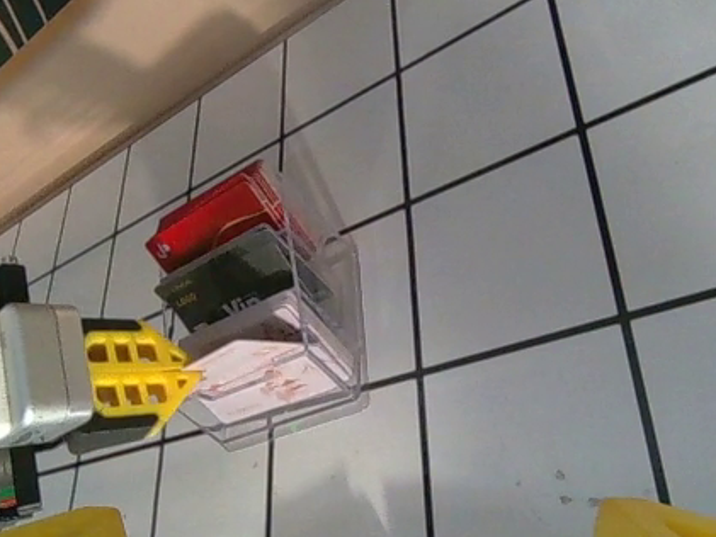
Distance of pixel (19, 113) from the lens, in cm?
Approximately 64.3 centimeters.
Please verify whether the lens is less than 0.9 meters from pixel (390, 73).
Yep.
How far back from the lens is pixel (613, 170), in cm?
That's 30.7 centimeters.
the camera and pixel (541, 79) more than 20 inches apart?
Nope.
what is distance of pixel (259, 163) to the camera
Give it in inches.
Looks like 13.9 inches.
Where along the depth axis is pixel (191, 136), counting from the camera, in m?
Its depth is about 0.562 meters.
